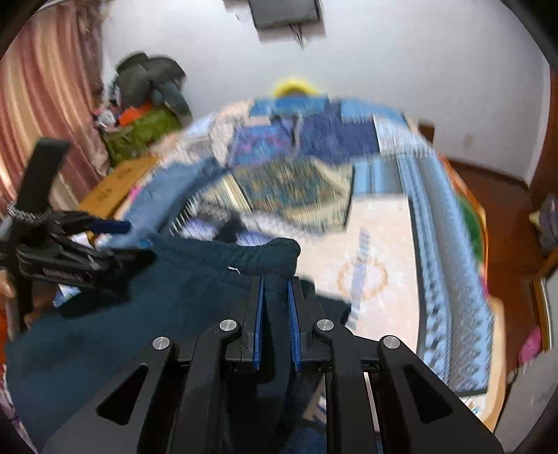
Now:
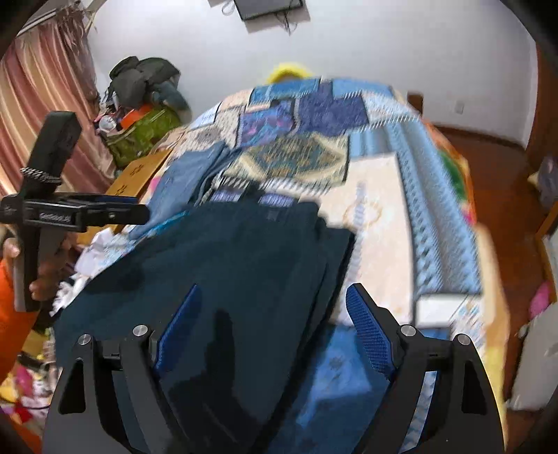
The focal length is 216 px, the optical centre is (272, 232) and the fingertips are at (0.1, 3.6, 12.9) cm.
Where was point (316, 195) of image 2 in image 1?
[310, 240]
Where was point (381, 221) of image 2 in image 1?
[386, 289]
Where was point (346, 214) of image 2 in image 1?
[343, 274]
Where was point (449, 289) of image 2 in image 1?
[455, 388]
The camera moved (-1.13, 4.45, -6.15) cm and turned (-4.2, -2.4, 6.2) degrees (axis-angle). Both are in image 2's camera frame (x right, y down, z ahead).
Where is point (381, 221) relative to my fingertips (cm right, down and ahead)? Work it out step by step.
Match in image 1: (386, 289)
Lens distortion: too large to triangulate
Estimated depth ≈ 24.2 cm
Right of the camera ≈ 13.3 cm
Down from the camera ≈ -1.3 cm
Offset = (right, down, depth) - fingertips = (13.3, -1.3, 24.2) - (0.1, 3.6, 12.9) = (13.2, -4.9, 11.3) cm
Is that point where the fingertips would close? no
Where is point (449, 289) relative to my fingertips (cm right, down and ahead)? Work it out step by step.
Match in image 1: (455, 388)
Lens distortion: too large to triangulate
Estimated depth ≈ 15.1 cm
Right of the camera ≈ 17.0 cm
Down from the camera ≈ 5.6 cm
Offset = (right, down, depth) - fingertips = (17.0, 5.6, 15.1) - (0.1, 3.6, 12.9) = (16.9, 2.0, 2.2) cm
Is that point where the fingertips would close? no
